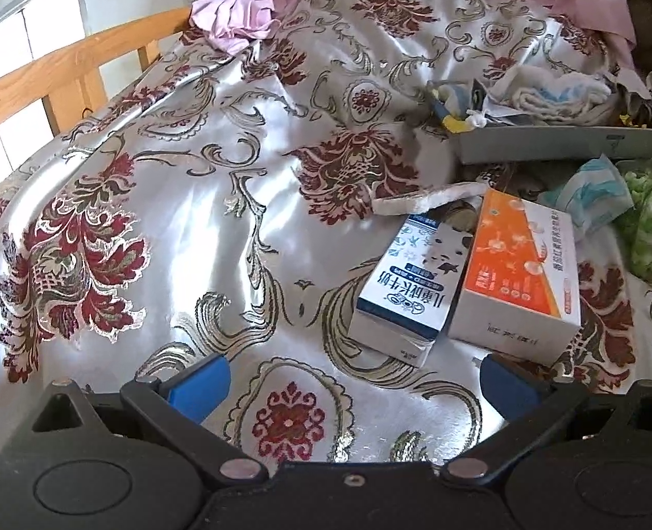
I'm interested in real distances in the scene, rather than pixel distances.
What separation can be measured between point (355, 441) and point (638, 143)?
38.8 cm

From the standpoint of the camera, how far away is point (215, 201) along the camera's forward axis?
0.912ft

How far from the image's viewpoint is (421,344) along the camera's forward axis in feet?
0.703

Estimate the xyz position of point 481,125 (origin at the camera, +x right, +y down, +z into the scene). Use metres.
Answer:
(0.132, -0.121, 0.300)

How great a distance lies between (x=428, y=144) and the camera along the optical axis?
45.4 centimetres

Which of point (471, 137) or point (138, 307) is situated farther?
point (471, 137)

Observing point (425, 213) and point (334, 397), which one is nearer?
point (334, 397)

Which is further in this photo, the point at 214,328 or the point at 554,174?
the point at 554,174

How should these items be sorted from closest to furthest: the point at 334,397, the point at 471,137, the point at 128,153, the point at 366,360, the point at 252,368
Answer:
1. the point at 334,397
2. the point at 252,368
3. the point at 366,360
4. the point at 128,153
5. the point at 471,137

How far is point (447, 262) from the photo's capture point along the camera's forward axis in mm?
254

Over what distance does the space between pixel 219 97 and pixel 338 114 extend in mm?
162

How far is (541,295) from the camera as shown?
0.680ft

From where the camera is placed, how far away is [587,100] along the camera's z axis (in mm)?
302

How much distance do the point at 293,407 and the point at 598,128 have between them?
1.188 feet

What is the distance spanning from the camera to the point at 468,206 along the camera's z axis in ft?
1.048

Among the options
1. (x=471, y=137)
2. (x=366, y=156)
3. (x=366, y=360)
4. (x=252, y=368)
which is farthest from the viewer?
(x=366, y=156)

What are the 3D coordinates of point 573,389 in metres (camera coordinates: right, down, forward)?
(0.064, 0.033, 0.082)

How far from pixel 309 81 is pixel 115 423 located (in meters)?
0.551

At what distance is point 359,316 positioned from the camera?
226 mm

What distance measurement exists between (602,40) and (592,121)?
50.4cm

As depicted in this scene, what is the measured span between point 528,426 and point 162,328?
0.684 ft

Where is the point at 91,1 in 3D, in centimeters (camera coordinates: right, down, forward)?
(-91.0, -98.1, 100.0)

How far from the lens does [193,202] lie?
26.9cm
